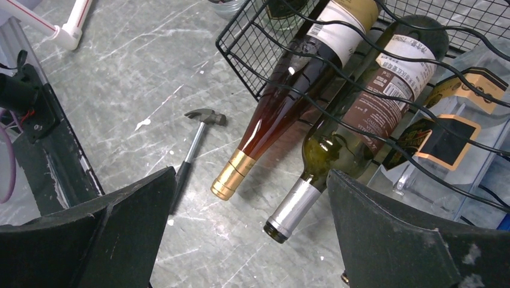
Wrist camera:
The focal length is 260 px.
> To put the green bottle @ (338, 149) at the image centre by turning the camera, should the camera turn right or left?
right
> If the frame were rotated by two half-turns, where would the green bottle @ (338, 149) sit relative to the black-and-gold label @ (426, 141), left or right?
left
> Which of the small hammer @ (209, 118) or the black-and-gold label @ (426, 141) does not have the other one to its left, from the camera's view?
the small hammer
